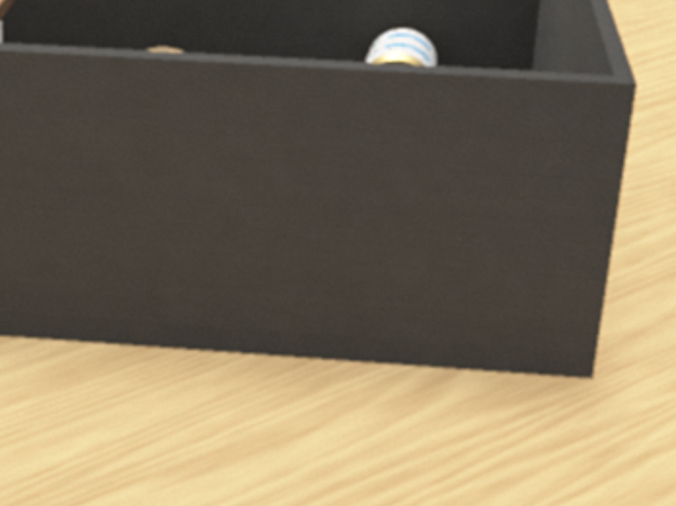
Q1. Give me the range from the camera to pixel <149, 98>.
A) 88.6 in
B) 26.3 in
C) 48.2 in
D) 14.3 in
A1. B) 26.3 in

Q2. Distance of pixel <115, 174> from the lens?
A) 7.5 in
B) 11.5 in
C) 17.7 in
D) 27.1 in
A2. D) 27.1 in

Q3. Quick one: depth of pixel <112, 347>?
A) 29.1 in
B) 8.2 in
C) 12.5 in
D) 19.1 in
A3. A) 29.1 in

